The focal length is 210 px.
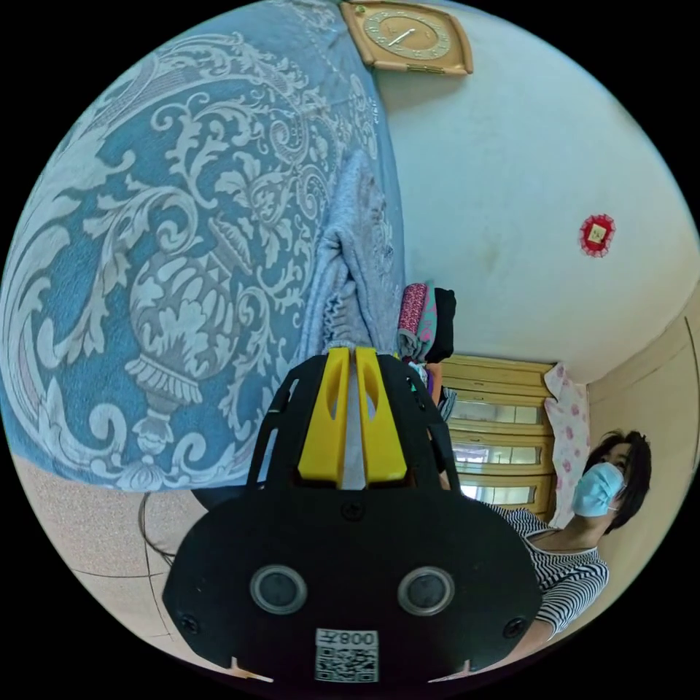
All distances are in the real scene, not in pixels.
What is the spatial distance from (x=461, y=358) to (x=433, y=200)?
1669 millimetres

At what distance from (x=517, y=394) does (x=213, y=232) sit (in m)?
2.439

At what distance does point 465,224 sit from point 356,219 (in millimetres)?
978

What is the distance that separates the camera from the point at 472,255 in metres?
1.008

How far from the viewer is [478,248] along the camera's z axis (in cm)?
95.0

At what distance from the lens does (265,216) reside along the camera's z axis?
142mm

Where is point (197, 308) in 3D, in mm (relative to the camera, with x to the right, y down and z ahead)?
(-92, -29, 100)

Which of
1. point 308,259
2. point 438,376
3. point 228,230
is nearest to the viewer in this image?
point 228,230

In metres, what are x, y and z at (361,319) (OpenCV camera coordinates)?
(0.017, -0.068, 0.375)

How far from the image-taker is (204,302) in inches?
4.10

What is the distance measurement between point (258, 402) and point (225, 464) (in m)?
0.056

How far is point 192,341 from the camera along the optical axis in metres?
0.098

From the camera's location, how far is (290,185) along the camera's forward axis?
0.160 meters

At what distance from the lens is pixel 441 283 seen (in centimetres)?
128.6

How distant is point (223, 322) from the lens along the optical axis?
0.394 feet

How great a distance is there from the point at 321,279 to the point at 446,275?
1270mm

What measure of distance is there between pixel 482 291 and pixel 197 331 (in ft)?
5.197

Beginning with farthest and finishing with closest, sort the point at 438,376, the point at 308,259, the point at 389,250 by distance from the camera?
the point at 438,376 → the point at 389,250 → the point at 308,259

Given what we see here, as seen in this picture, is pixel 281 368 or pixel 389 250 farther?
pixel 389 250

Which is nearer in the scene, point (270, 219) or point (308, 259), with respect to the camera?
point (270, 219)

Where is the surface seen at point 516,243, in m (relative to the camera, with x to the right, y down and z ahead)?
(0.923, -0.633, 0.817)

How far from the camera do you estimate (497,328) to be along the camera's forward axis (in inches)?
60.53

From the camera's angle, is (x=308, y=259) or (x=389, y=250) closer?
(x=308, y=259)
